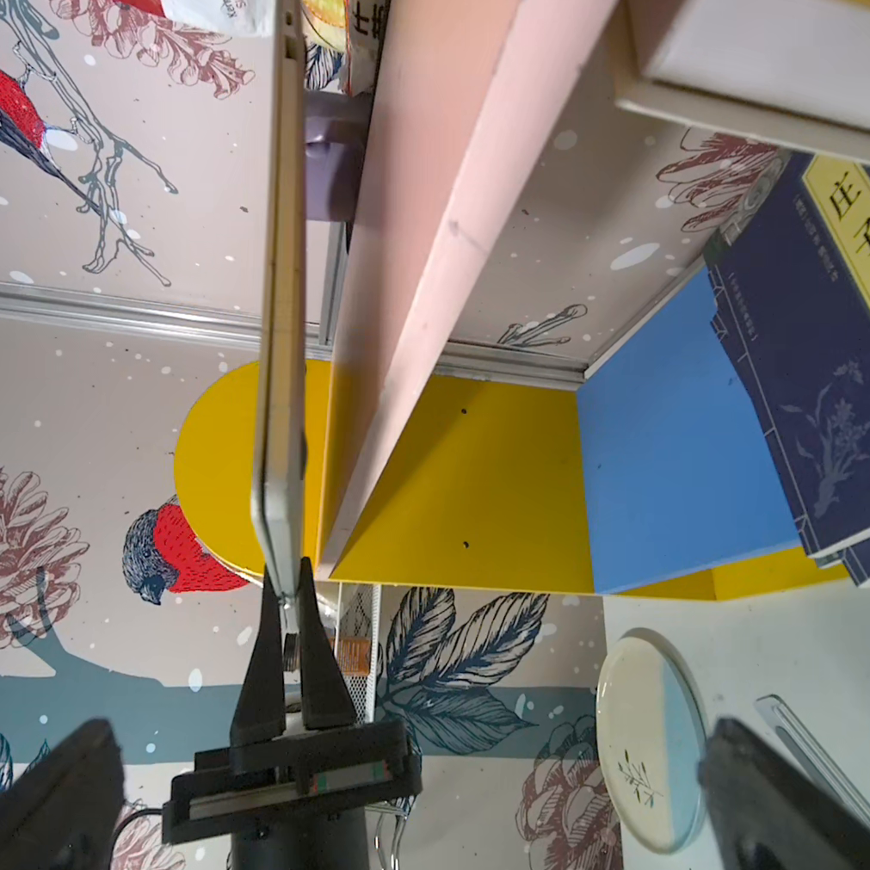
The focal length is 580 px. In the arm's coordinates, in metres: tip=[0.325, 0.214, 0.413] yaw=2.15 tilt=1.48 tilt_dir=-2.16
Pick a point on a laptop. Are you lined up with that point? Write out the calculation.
Laptop: pixel (280, 310)
Where the gripper would land if lowered straight down: right of the picture
Error right in the picture ~ -0.009 m
Error up in the picture ~ 0.103 m
Picture right, in the arm's axes = (cos(yaw), sin(yaw)) = (cos(2.15), sin(2.15)) = (-0.547, 0.837)
Picture up, in the arm's axes = (-sin(yaw), cos(yaw)) = (-0.837, -0.547)
Move = error right * picture right + error up * picture up = -0.009 * (-0.547, 0.837) + 0.103 * (-0.837, -0.547) = (-0.081, -0.064) m
Goal = tip + move = (0.325, 0.214) + (-0.081, -0.064) = (0.244, 0.150) m
Length of the move = sqrt((-0.081)**2 + (-0.064)**2) = 0.103 m
Lined up (within 0.02 m)? 0.103 >= 0.02, so no
